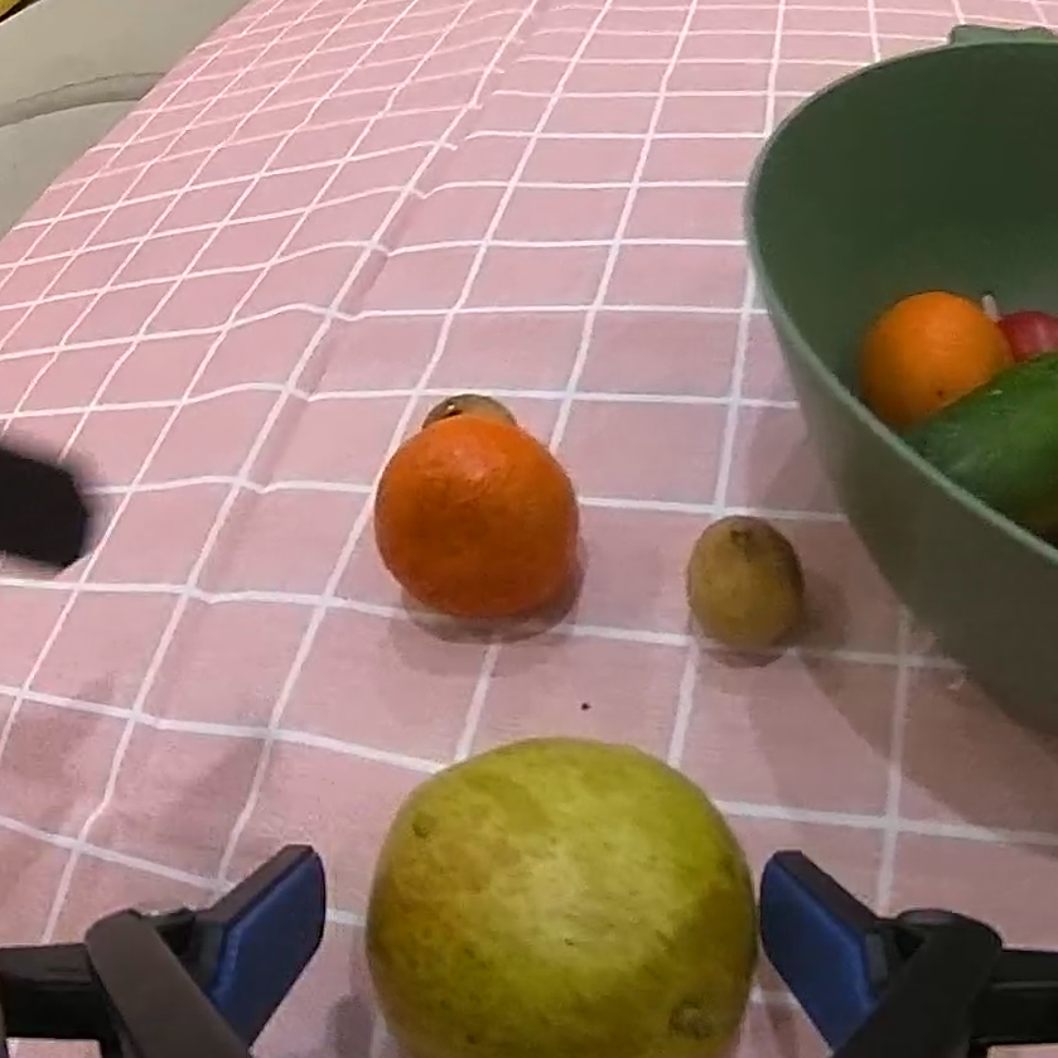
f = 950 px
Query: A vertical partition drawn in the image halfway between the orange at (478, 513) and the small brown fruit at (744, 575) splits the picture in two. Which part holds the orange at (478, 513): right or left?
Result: left
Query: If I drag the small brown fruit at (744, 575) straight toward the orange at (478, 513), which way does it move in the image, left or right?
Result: left
